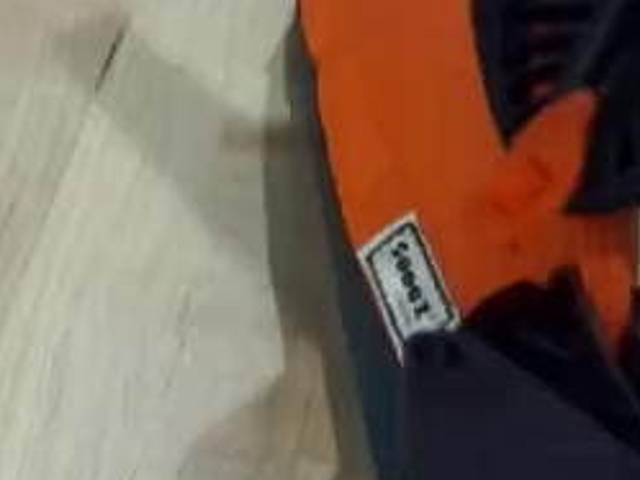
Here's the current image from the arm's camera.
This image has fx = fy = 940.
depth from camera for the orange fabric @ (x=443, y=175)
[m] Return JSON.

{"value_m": 0.21}

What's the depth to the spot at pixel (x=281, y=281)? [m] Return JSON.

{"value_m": 0.30}

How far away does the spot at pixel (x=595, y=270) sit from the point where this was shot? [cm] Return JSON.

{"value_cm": 19}

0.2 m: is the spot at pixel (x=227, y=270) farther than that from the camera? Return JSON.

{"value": true}

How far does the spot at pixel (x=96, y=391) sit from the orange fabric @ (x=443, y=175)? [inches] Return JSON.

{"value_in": 5}

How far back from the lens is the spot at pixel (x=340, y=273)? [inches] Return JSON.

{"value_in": 12}

